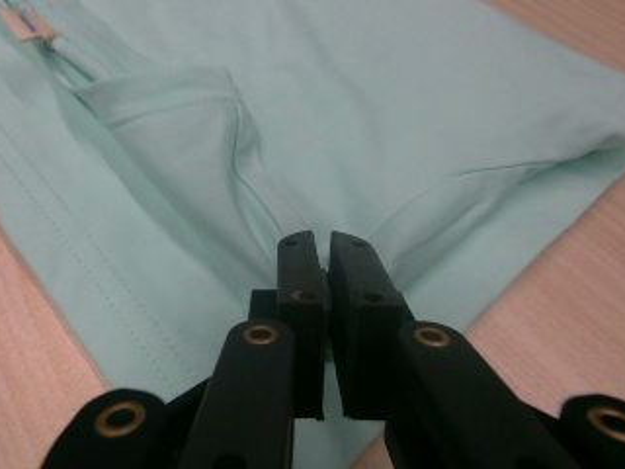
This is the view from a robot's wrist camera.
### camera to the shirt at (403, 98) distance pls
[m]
The depth at the shirt at (403, 98) is 0.165 m.

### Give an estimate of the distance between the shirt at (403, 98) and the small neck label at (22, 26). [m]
Between the shirt at (403, 98) and the small neck label at (22, 26), the distance is 0.154 m.

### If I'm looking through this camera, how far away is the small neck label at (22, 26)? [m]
The distance between the lens and the small neck label at (22, 26) is 0.161 m.

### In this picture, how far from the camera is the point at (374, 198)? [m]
Measured from the camera, the point at (374, 198) is 0.127 m away.

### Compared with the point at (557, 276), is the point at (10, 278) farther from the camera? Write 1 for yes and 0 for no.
0

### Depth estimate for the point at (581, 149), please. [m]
The range from the camera to the point at (581, 149) is 0.148 m.

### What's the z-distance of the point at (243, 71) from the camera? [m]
The photo places the point at (243, 71) at a depth of 0.160 m.

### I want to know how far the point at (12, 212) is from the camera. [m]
Along the camera's viewing axis, the point at (12, 212) is 0.109 m out.

